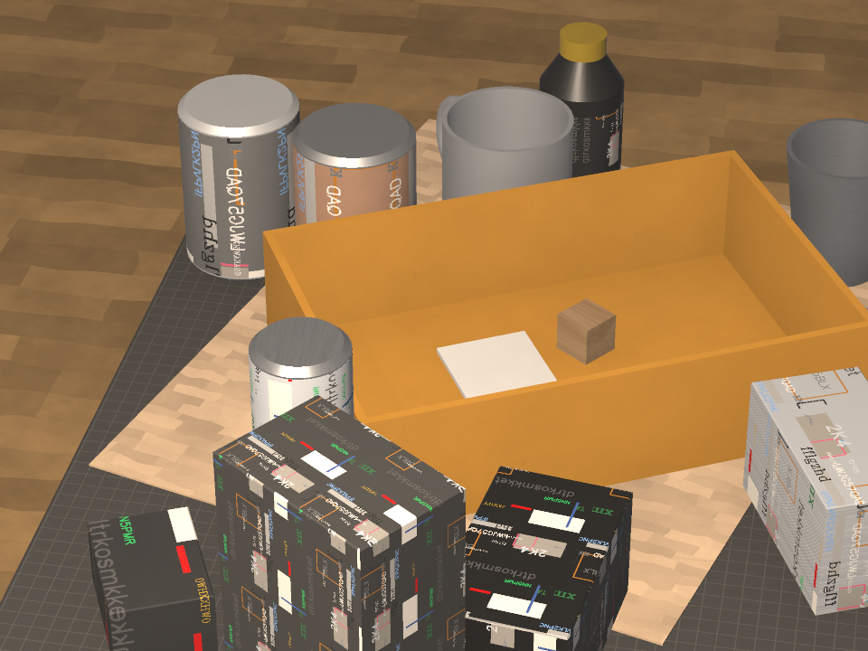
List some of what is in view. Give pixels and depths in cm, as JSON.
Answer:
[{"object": "box", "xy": [545, 564], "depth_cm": 128.2}, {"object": "tile", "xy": [495, 364], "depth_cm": 152.9}]

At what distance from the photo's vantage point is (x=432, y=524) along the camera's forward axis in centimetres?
115.8

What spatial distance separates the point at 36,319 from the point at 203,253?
1.132m

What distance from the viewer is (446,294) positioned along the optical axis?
1.582m

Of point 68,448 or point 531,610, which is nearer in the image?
point 531,610

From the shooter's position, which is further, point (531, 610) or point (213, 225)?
point (213, 225)

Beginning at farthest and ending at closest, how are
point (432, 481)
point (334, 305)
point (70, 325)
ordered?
point (70, 325)
point (334, 305)
point (432, 481)

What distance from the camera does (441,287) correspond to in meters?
1.578

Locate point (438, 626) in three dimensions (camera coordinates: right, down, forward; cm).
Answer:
(0.2, 13.8, 119.5)

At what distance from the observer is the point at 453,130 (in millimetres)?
1625

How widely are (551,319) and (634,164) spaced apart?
1411 millimetres

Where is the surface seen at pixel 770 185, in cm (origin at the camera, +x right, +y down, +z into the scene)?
(37.9, -15.7, 292.3)

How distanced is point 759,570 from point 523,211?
29.5cm

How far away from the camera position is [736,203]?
1.597 m

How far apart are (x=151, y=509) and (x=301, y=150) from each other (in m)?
0.244

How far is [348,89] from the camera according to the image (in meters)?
3.107

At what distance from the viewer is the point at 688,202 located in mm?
1602

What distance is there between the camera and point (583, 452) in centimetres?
142.4
